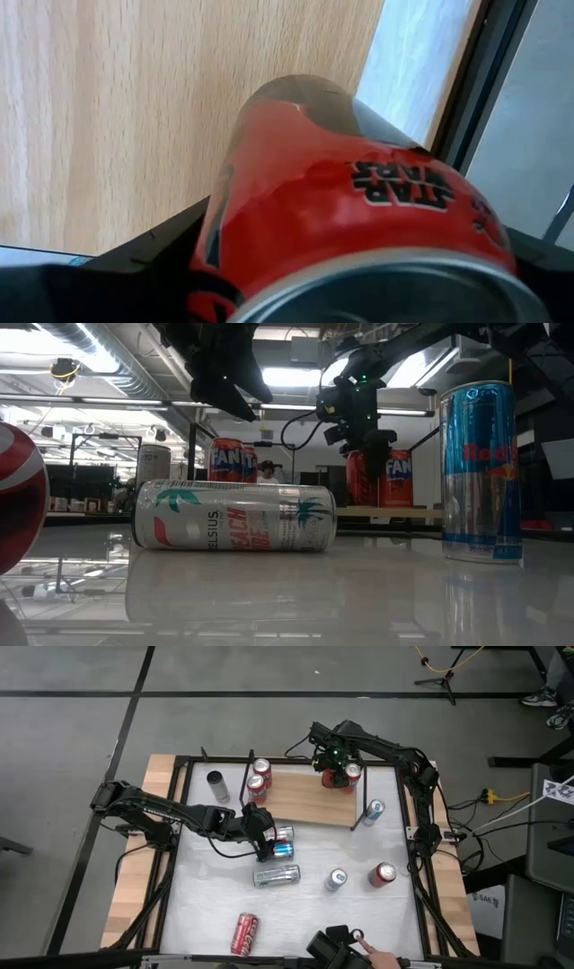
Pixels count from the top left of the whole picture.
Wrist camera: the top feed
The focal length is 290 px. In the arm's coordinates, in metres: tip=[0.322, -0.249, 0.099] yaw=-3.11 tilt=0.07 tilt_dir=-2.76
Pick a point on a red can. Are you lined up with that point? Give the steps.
Red can: at (349, 215)
Going straight down, the gripper lands at: (298, 165)
Gap right in the picture: about -0.003 m
Gap up in the picture: about 0.028 m (measured parallel to the ground, though from here the point appears below the landing spot)
Picture right, in the arm's axes = (cos(yaw), sin(yaw)) = (cos(-3.11), sin(-3.11)) = (-1.000, -0.032)
Picture up, in the arm's axes = (-sin(yaw), cos(yaw)) = (0.032, -1.000)
Move = gap right * picture right + gap up * picture up = -0.003 * (-1.000, -0.032) + 0.028 * (0.032, -1.000) = (0.004, -0.028) m
New position = tip + move = (0.322, -0.249) + (0.004, -0.028) = (0.326, -0.277) m
Length of the move = sqrt(0.004^2 + (-0.028)^2) = 0.028 m
Lined up (within 0.02 m)? 0.028 >= 0.02, so no
